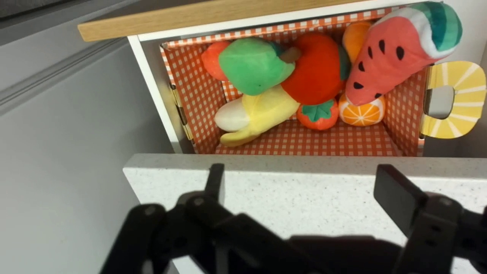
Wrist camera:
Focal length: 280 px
Query: If you measured from the camera, would the yellow banana plush located at (x=270, y=109) or the large red plush located at (x=314, y=68) be closer?
Result: The large red plush is nearer the lens.
Query: What's the depth to the green plush located at (x=251, y=66)? In centimeters, please. A rough figure will do.
Result: Estimated at 29 centimeters.
Query: Jaw opening for the watermelon slice? In centimeters, please. A rough figure will do.
Result: About 5 centimeters, judging by the image.
Query: Length of the watermelon slice? In centimeters, please. A rough figure will do.
Result: It comes to about 11 centimeters.
